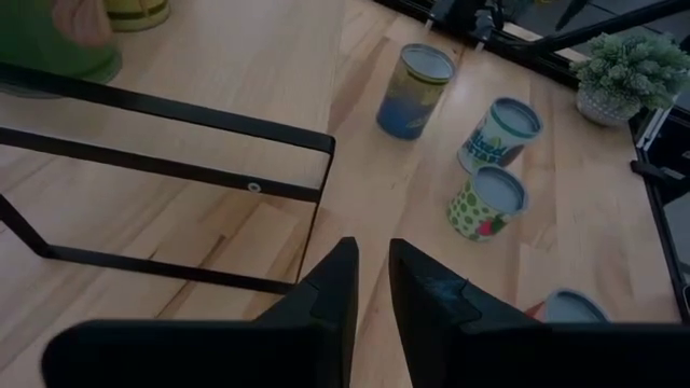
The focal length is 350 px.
Quick check: fingertips to the silver-topped can at <509, 127>, along the approach axis, how far?
29.6 centimeters

how much left or right till im lined up with the silver-topped can at <509, 127>
17.0 centimeters right

